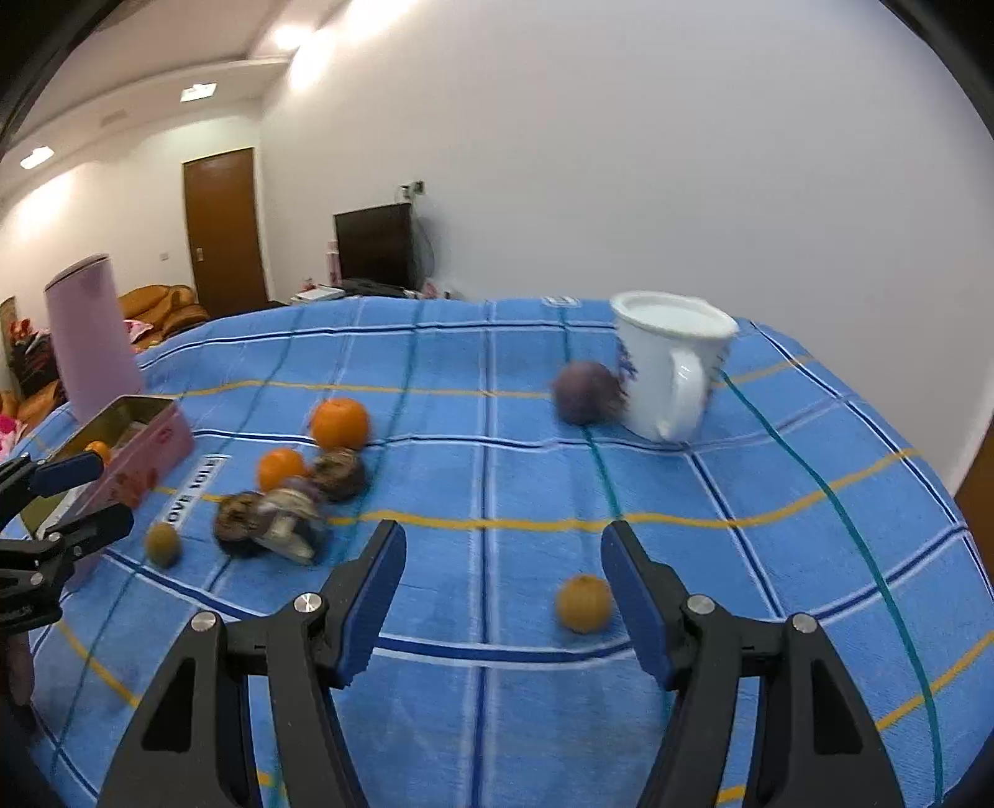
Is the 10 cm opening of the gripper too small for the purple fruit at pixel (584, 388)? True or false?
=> false
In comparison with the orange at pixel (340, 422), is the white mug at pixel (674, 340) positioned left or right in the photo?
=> right
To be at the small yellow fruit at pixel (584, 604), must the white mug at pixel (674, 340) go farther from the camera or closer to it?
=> closer
